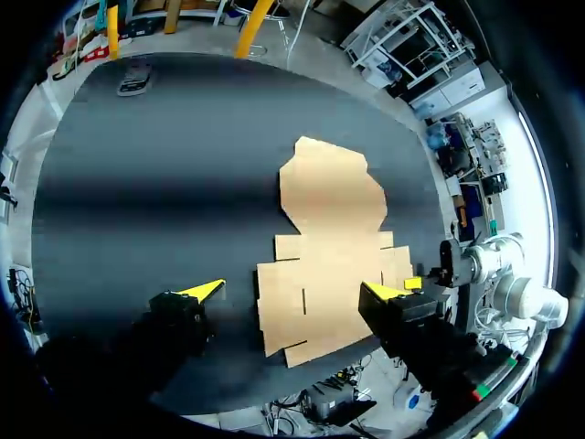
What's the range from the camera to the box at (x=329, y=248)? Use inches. 12.5 inches
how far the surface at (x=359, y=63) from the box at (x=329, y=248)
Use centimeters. 305.2 centimeters
